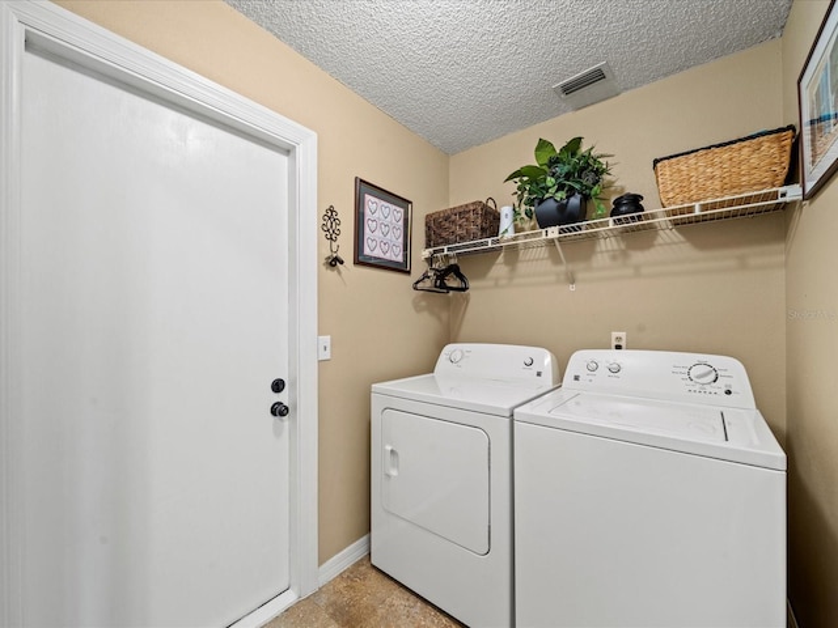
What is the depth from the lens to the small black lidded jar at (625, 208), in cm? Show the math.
Edge pixels: (610, 209), (644, 209)
Real span parallel to the image plane ~ 15.4 cm
Span in the image = 644 - 610 = 34 px
Focal length ~ 360 px
Depth = focal length * real span / span in the image = 360 * 15.4 / 34 = 163.1 cm
